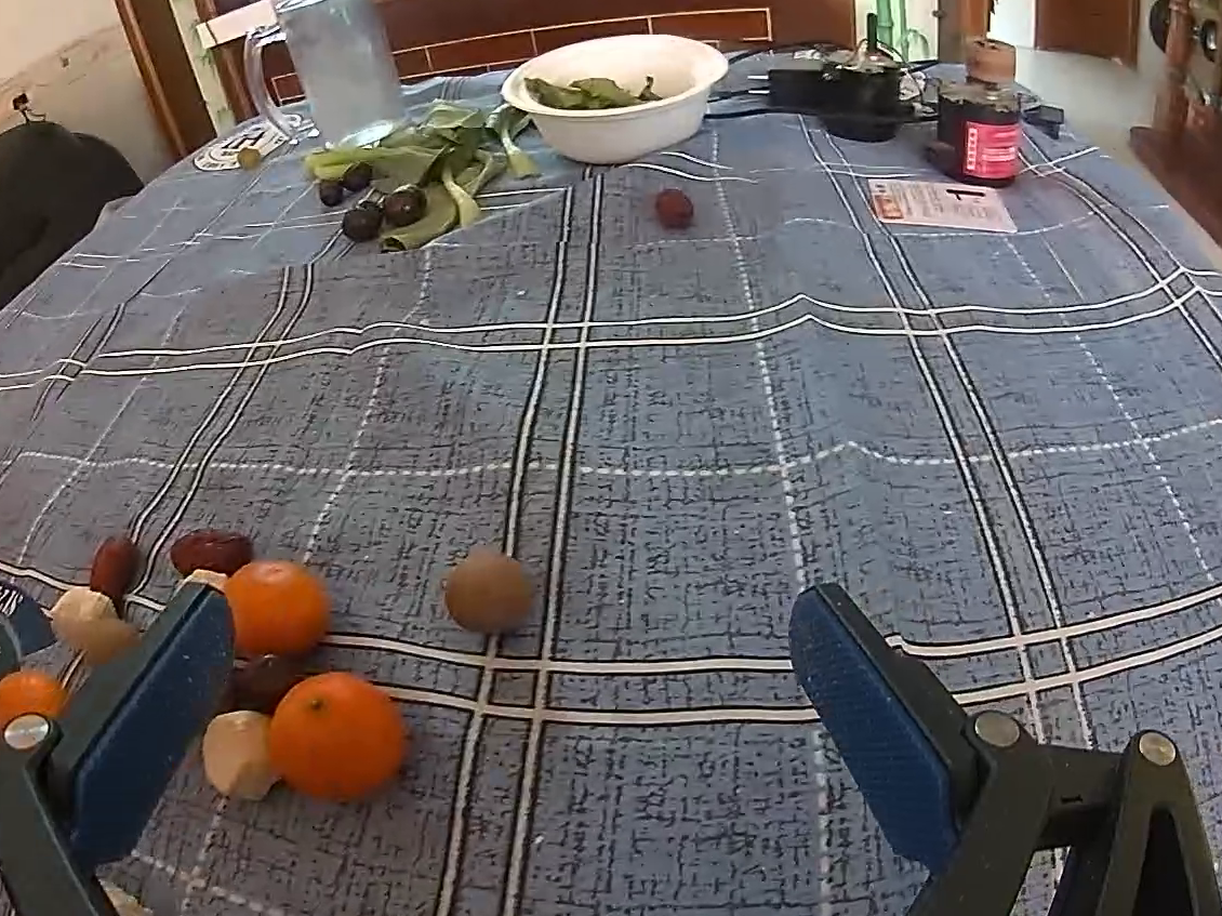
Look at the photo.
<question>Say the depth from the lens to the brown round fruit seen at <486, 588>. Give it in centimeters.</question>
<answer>The camera sees the brown round fruit seen at <486, 588> at a depth of 17.0cm.</answer>
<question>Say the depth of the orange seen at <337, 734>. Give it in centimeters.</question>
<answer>The camera sees the orange seen at <337, 734> at a depth of 13.5cm.</answer>
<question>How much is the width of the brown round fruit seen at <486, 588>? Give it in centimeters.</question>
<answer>The brown round fruit seen at <486, 588> has a width of 2.4cm.</answer>
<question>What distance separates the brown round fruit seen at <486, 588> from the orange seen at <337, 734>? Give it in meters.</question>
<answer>A straight line from the brown round fruit seen at <486, 588> to the orange seen at <337, 734> would be 0.055m long.</answer>
